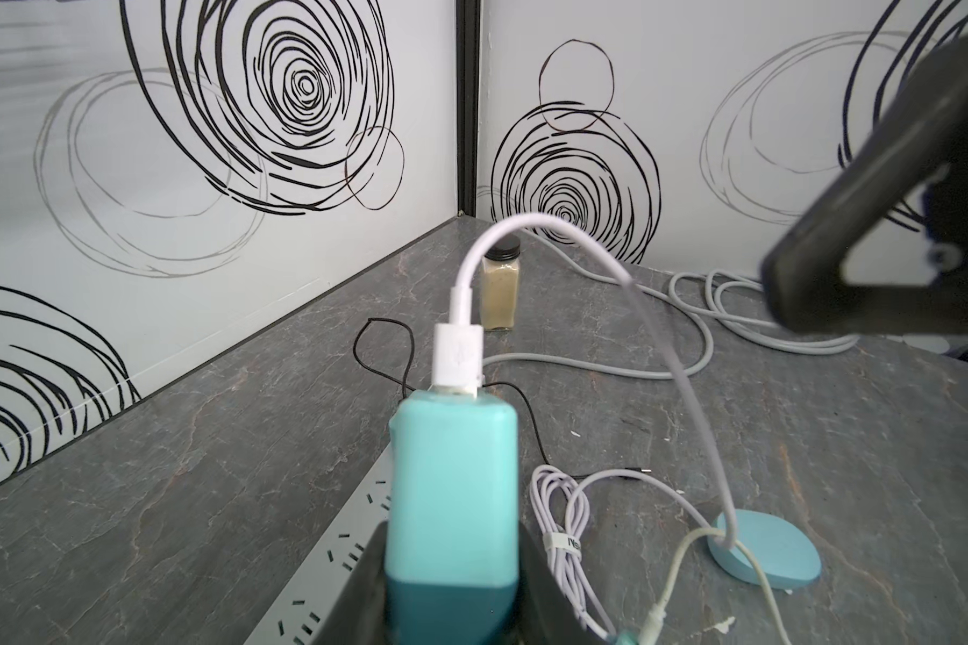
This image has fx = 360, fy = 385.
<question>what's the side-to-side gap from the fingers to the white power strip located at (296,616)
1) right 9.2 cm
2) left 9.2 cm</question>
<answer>2</answer>
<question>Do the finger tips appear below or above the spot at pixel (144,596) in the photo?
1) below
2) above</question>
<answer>2</answer>
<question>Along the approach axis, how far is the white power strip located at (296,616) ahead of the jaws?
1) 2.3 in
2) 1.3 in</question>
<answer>1</answer>
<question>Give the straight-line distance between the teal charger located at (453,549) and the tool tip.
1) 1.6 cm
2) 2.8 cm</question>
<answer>2</answer>
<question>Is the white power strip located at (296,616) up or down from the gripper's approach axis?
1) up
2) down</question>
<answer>2</answer>
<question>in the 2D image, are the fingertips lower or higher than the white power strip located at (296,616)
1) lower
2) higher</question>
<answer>2</answer>
